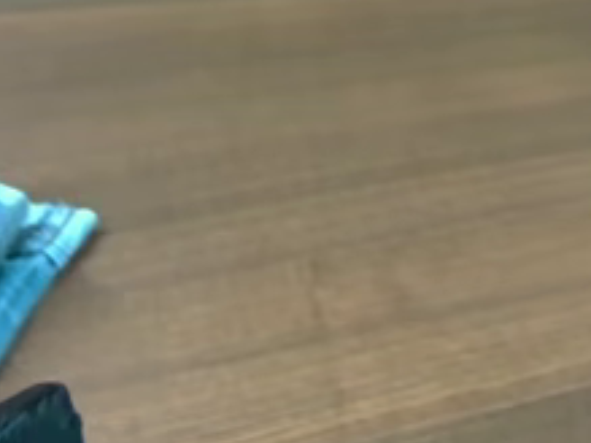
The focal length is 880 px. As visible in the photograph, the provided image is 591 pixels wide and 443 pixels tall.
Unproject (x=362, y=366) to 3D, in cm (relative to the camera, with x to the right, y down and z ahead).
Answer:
(2.9, 5.8, 36.5)

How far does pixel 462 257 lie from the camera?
16.07 inches

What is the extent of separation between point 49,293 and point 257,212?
96mm

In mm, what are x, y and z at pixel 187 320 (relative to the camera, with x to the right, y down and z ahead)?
(-41, 40, 392)

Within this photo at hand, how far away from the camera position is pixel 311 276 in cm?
40.6

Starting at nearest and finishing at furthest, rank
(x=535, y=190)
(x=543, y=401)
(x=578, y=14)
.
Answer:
(x=543, y=401)
(x=535, y=190)
(x=578, y=14)

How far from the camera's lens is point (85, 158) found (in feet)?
1.587

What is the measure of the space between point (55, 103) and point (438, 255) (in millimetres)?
239

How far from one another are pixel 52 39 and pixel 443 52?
0.788 ft

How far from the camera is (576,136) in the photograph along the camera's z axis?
1.569ft

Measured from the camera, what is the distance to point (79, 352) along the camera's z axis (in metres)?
0.382

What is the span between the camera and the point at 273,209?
0.445 metres

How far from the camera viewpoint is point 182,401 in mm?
360

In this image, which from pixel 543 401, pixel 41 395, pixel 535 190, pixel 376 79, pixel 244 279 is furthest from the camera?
pixel 376 79

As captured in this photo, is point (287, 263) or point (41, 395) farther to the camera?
point (287, 263)

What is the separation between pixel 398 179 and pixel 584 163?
0.103m

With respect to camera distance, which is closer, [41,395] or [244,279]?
[41,395]

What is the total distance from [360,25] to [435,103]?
10.5cm

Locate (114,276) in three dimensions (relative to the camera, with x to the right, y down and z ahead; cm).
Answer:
(-7.4, 2.2, 41.5)

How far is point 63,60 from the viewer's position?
0.559m

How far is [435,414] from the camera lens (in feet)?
1.127

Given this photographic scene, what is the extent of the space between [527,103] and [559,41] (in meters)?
0.086

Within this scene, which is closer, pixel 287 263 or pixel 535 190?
pixel 287 263
